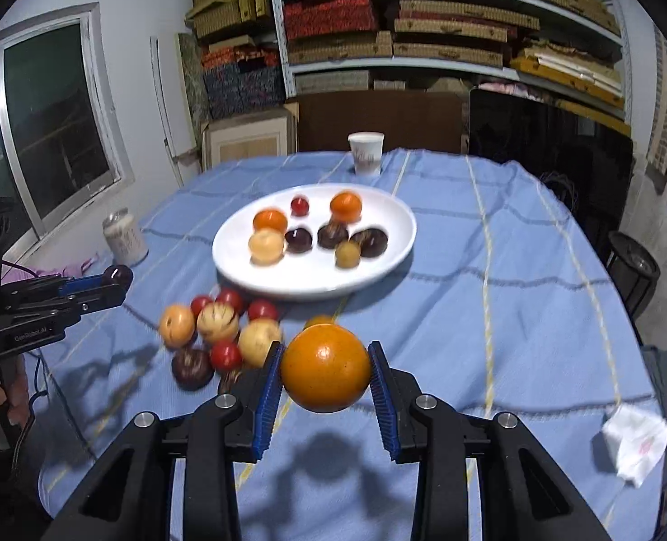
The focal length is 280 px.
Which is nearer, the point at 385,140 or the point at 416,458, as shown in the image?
the point at 416,458

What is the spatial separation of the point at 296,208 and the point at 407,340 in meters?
0.263

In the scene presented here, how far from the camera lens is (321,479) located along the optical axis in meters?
0.150

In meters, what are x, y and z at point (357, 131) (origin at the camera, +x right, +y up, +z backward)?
(0.124, 0.702, -1.272)

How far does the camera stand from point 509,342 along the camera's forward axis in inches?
8.45

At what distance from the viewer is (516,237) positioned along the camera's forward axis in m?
0.340

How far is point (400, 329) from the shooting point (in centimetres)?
24.9

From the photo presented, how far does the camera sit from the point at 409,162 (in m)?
0.605

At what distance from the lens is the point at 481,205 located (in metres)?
0.430

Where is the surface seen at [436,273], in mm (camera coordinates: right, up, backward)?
(118, -3, -305)

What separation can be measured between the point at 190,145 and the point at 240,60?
632mm

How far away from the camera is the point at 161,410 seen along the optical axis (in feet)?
0.633

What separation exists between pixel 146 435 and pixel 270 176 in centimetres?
63.4

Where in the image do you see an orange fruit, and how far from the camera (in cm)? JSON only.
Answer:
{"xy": [325, 367], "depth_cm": 9.8}

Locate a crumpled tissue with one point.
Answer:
(634, 438)

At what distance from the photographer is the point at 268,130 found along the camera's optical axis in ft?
4.403

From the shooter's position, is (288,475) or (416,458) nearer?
(416,458)

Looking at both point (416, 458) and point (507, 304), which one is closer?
point (416, 458)

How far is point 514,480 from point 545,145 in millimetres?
1429
